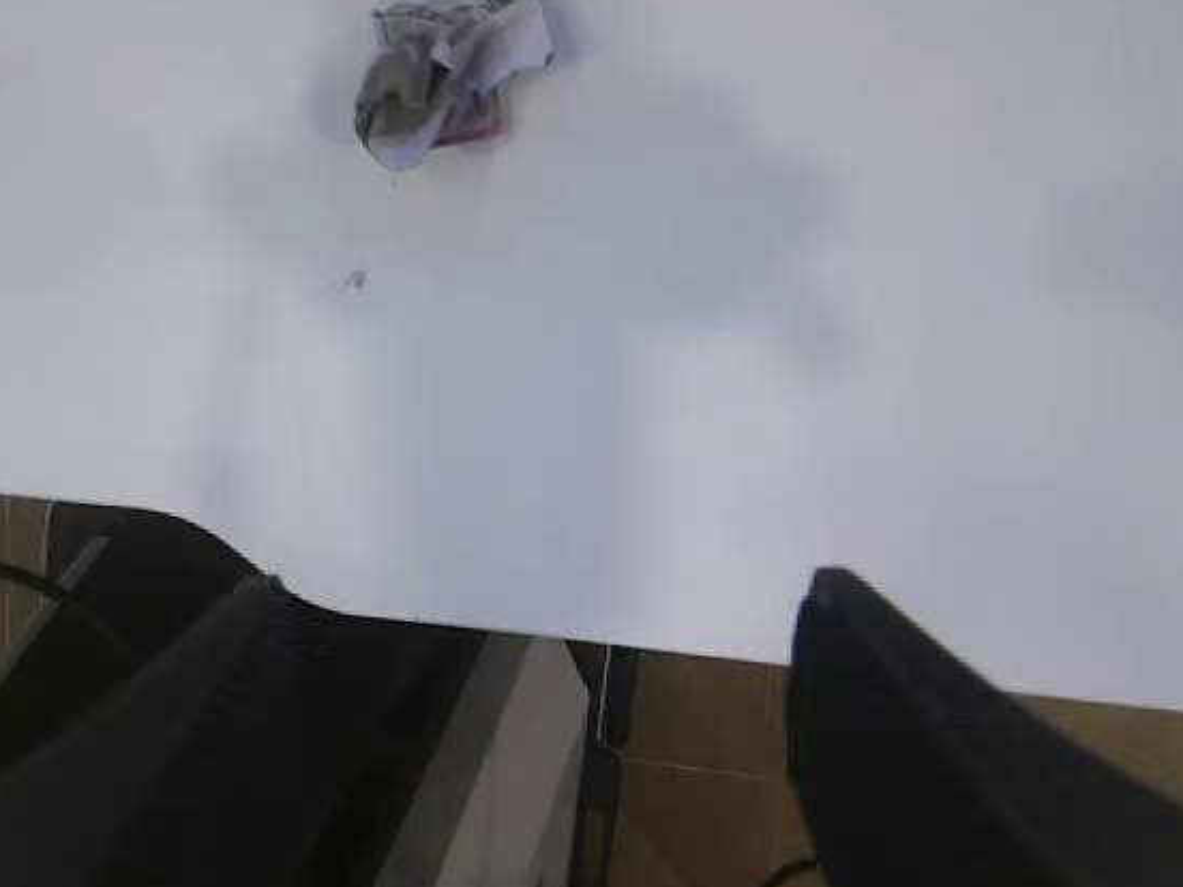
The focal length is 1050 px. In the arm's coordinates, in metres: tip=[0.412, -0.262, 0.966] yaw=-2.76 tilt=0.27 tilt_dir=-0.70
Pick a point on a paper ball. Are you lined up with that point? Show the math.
Paper ball: at (446, 69)
Where the gripper would land: (605, 354)
Gap right in the picture ≈ -0.040 m
Gap up in the picture ≈ 0.075 m
Picture right, in the arm's axes = (cos(yaw), sin(yaw)) = (cos(-2.76), sin(-2.76)) = (-0.928, -0.372)
Picture up, in the arm's axes = (-sin(yaw), cos(yaw)) = (0.372, -0.928)
Move = gap right * picture right + gap up * picture up = -0.040 * (-0.928, -0.372) + 0.075 * (0.372, -0.928) = (0.065, -0.055) m
Target = tip + move = (0.412, -0.262) + (0.065, -0.055) = (0.477, -0.317) m
Distance to move = sqrt(0.065^2 + (-0.055)^2) = 0.085 m
Lined up (within 0.02 m)? 0.085 >= 0.02, so no
